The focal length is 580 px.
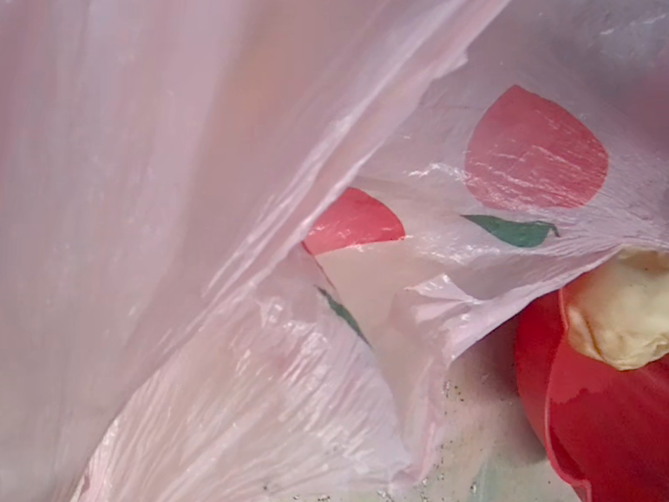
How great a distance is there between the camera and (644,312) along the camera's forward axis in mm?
341

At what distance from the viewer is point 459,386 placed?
35.9 cm

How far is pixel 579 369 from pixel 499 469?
0.08 meters

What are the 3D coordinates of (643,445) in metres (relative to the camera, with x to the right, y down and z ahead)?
(0.182, 0.118, 0.438)

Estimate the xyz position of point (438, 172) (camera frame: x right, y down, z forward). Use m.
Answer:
(0.036, -0.027, 0.264)

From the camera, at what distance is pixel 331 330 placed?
0.466 feet

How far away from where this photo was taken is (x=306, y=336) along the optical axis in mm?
139

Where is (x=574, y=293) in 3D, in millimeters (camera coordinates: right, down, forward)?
(108, 23, 338)

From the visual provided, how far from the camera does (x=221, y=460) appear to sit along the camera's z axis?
143mm

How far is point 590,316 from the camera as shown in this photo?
337 mm

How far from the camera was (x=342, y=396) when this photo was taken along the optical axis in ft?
0.48

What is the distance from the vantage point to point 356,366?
146 millimetres

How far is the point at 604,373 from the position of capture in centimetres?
44.6
